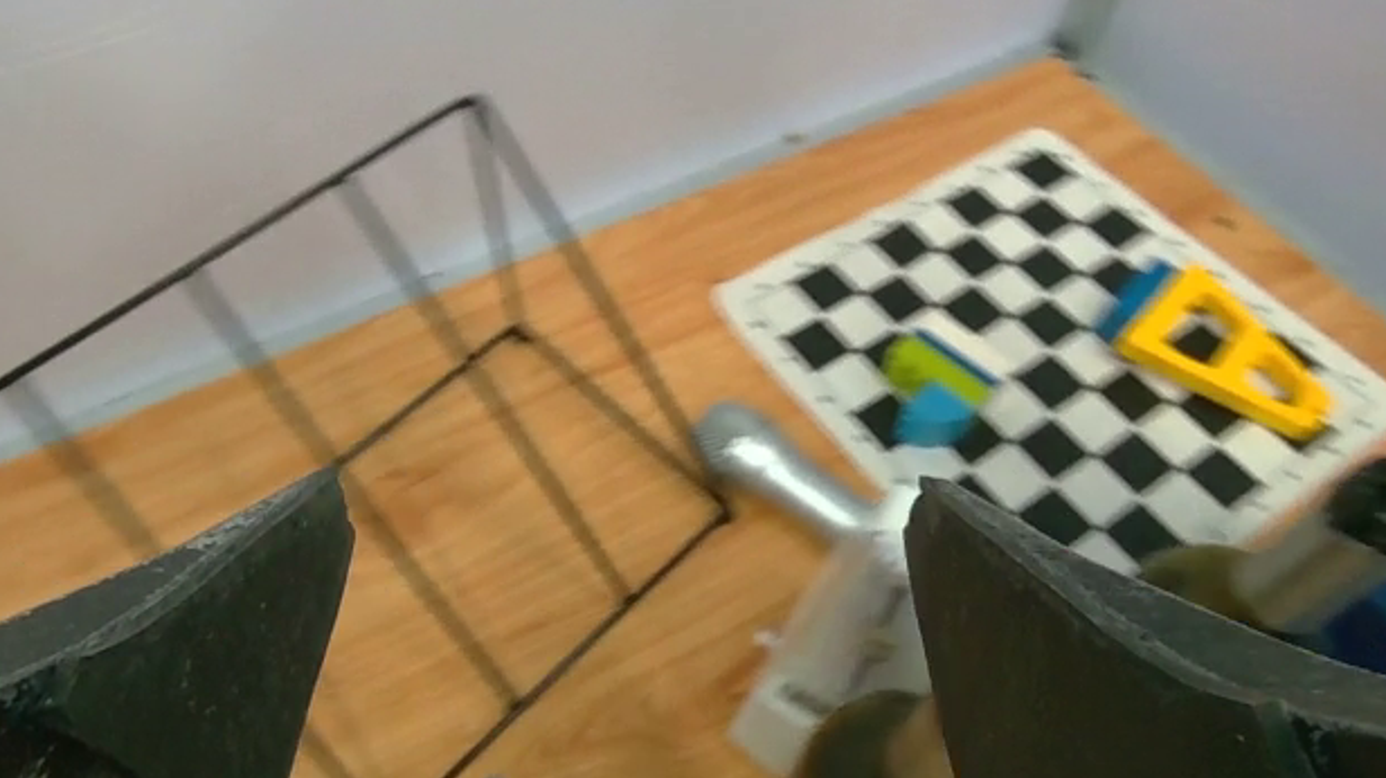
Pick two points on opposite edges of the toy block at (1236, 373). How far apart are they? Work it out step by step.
True size ≈ 12.8 cm
Endpoints: (1149, 300), (1308, 435)
Apparent size = sqrt((1308 - 1149)^2 + (435 - 300)^2) = 209 px
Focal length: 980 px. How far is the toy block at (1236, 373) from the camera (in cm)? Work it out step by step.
Depth = focal length * true size / apparent size = 980 * 12.8 / 209 = 60.0 cm
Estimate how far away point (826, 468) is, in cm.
61.2
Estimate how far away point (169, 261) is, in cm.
60.5
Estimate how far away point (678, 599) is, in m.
0.56
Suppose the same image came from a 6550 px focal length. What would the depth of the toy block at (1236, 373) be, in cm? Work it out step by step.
Depth = focal length * true size / apparent size = 6550 * 12.8 / 209 = 401.1 cm
